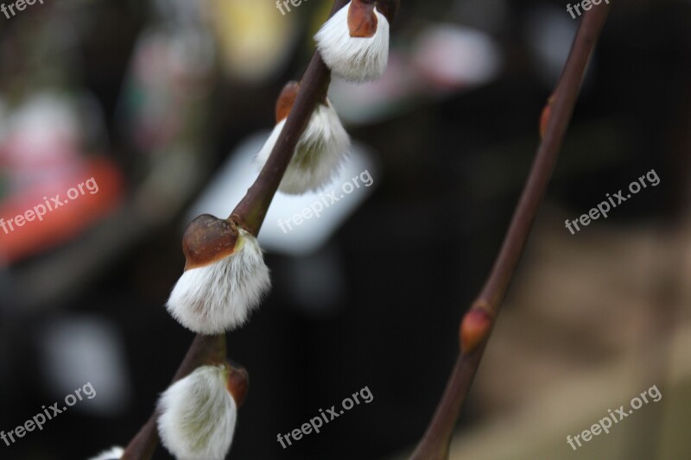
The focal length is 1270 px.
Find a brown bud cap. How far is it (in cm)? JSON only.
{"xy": [208, 241], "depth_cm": 15.4}
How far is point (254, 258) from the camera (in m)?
0.158
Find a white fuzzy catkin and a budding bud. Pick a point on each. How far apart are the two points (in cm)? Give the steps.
White fuzzy catkin: at (222, 290), depth ≈ 15.5 cm
Budding bud: at (309, 145), depth ≈ 17.0 cm
Difference across the image ≈ 2.1 cm
Depth difference = 17.0 − 15.5 = 1.5 cm
Straight-line distance = √(difference across the image² + depth difference²) = √(2.1² + 1.5²) = 2.6 cm
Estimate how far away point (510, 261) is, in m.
0.166
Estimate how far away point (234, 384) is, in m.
0.167
